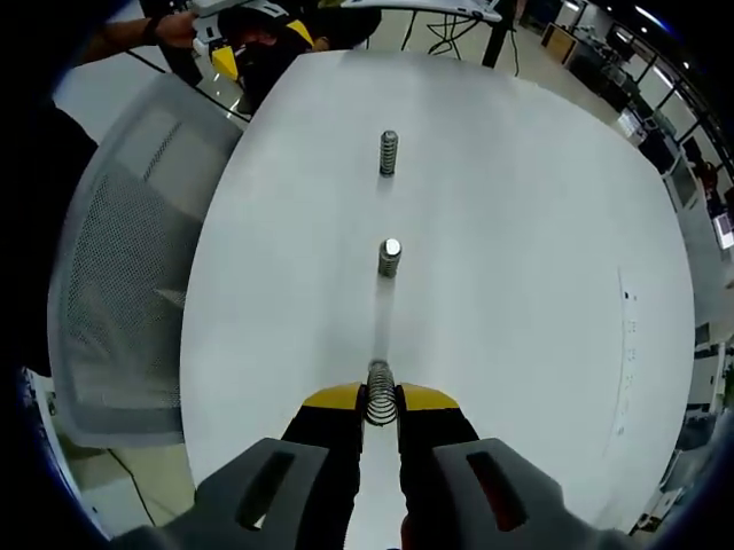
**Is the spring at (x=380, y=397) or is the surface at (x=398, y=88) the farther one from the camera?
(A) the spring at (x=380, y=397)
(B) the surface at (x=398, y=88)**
(B) the surface at (x=398, y=88)

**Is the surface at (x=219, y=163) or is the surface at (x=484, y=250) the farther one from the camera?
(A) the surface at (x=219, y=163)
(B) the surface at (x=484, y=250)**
(A) the surface at (x=219, y=163)

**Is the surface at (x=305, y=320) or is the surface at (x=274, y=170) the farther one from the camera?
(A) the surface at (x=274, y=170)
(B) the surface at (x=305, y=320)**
(A) the surface at (x=274, y=170)

